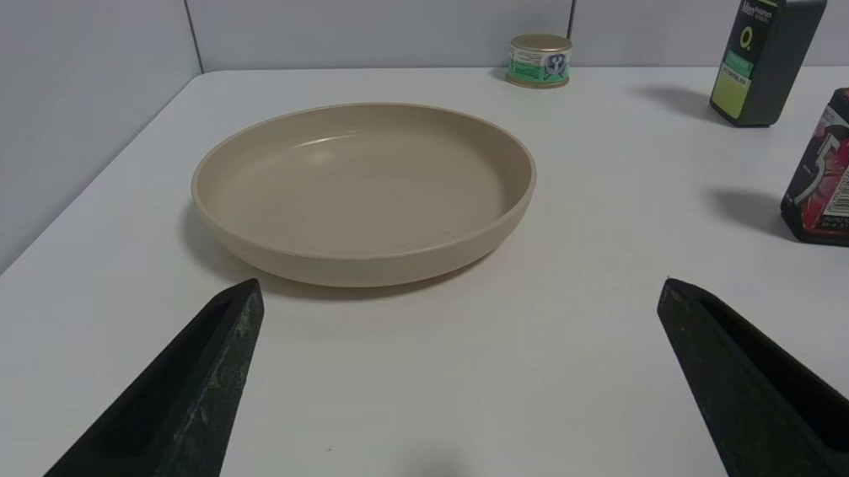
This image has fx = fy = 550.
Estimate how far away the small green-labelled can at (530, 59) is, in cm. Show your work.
Real size ~ 5.9 cm
Edge pixels: (509, 58), (569, 63)
Apparent size = sqrt((569 - 509)**2 + (63 - 58)**2) = 60 px
Distance = focal length * real size / apparent size = 550 * 5.9 / 60 = 54.1 cm
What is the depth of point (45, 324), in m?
0.282
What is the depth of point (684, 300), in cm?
11.1
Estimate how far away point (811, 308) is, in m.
0.283
